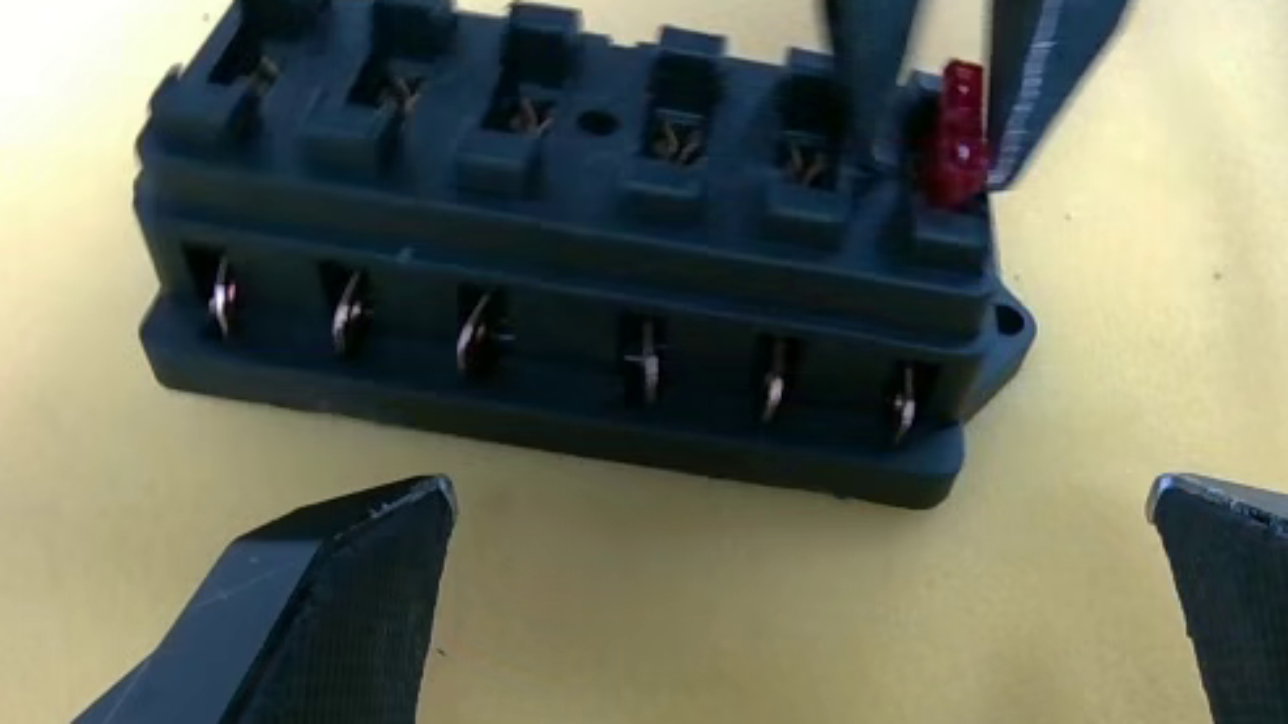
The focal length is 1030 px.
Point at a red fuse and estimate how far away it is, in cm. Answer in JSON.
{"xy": [954, 163], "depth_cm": 10.7}
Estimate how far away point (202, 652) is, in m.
0.064
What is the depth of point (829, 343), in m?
0.112
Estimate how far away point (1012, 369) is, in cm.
13.3
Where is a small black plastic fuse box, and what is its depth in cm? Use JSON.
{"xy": [513, 228], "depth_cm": 10.9}
